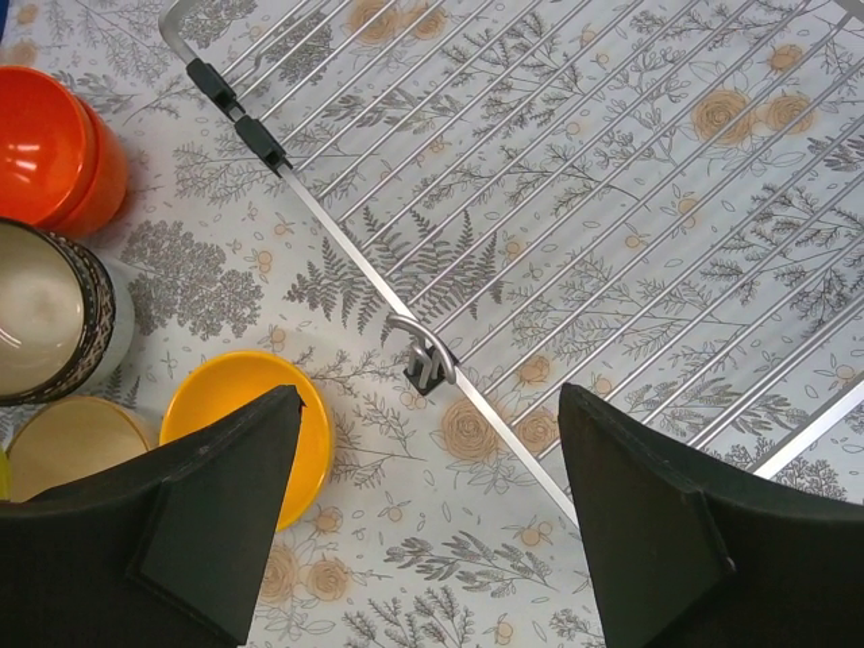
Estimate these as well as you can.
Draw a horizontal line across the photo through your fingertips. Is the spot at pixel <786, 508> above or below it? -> The spot at pixel <786, 508> appears below the fingertips in the photo.
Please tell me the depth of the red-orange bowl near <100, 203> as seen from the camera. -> The red-orange bowl near <100, 203> sits about 37.0 cm away.
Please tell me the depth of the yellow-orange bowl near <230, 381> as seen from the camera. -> The yellow-orange bowl near <230, 381> sits about 34.0 cm away.
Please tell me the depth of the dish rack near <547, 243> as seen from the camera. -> The dish rack sits about 35.7 cm away.
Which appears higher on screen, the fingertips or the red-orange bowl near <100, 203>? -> The red-orange bowl near <100, 203> is higher in the photo.
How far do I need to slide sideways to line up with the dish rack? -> Approximately 7.8 cm right.
